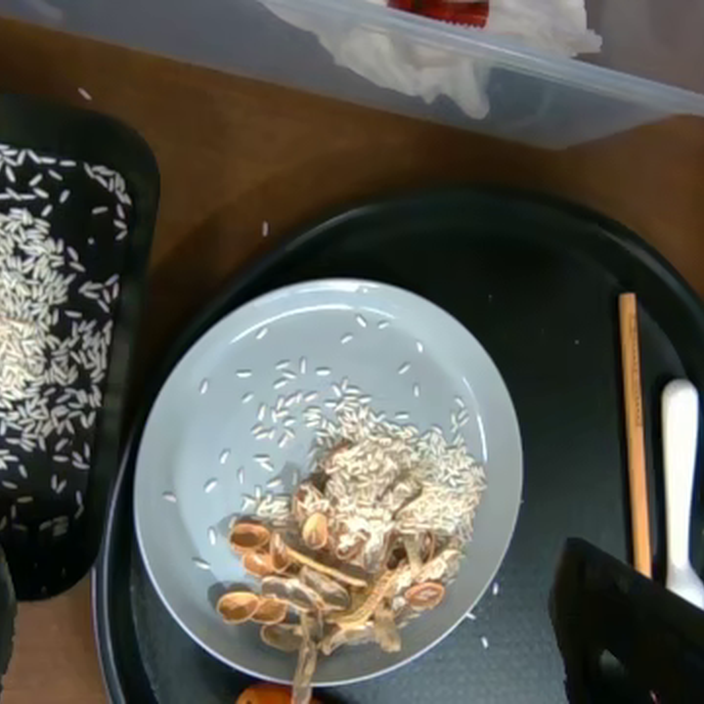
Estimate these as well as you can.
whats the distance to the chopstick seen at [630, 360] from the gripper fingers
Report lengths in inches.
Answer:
12.4 inches
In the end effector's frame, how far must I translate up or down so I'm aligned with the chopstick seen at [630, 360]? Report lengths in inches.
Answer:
down by 3.3 inches
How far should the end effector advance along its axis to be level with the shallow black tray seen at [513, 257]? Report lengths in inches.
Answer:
9.8 inches
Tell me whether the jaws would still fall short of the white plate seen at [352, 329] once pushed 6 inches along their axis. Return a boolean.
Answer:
true
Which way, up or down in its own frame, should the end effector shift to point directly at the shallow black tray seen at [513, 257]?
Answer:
down
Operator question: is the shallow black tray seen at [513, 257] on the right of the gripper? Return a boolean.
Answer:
true
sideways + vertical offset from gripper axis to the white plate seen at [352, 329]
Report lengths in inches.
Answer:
right by 1.2 inches and down by 2.0 inches
